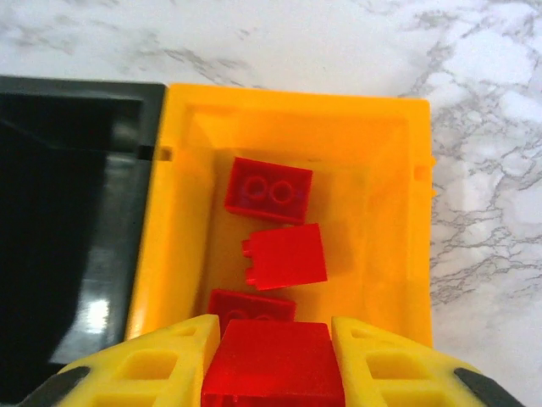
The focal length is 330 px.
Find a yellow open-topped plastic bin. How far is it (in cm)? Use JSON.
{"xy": [366, 146], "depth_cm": 18.0}
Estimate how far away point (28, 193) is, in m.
0.214
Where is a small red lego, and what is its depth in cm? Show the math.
Location: (286, 254)
Endpoints: (252, 261), (323, 252)
Apparent size = √((323 - 252)² + (261 - 252)²) = 72 px
True size ≈ 3.8 cm
Distance = focal length · true size / apparent size = 330 · 3.8 / 72 = 17.4 cm
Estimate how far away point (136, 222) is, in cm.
14.4
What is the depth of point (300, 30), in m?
0.245
